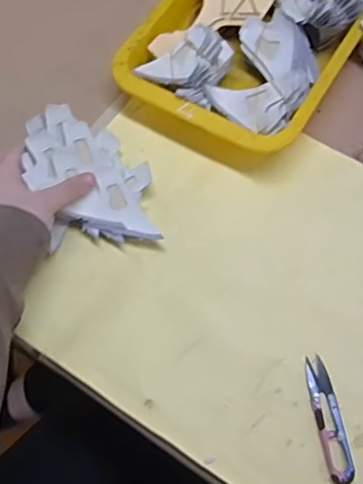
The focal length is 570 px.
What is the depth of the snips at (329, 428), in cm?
45.8
